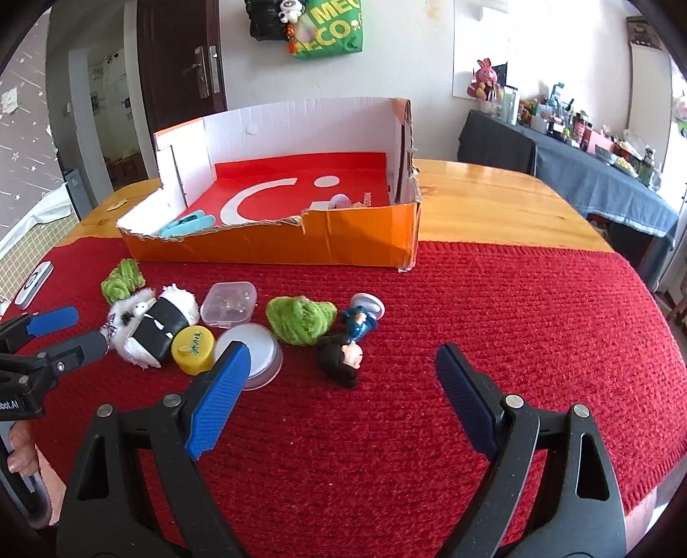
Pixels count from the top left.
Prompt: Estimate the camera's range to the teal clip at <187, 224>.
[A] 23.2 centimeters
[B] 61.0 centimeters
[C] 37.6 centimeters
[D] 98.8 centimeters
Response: A

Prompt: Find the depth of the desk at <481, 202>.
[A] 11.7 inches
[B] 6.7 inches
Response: A

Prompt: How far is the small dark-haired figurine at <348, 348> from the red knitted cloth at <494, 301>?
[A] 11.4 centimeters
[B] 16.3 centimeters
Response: A

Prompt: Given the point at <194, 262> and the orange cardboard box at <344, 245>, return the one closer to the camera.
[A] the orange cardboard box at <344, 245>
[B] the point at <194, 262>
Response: A

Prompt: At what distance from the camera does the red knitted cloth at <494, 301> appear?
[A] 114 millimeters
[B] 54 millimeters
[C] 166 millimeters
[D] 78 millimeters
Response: C

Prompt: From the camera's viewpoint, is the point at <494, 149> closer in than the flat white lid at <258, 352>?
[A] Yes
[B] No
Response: B

